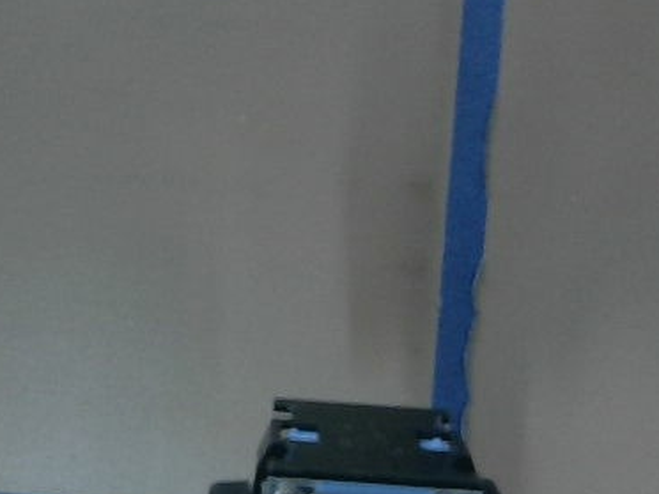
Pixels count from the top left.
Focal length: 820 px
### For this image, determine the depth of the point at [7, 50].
7.9 inches.

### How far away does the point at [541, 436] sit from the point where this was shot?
8.1 inches.

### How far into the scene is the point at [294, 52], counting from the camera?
7.8 inches.

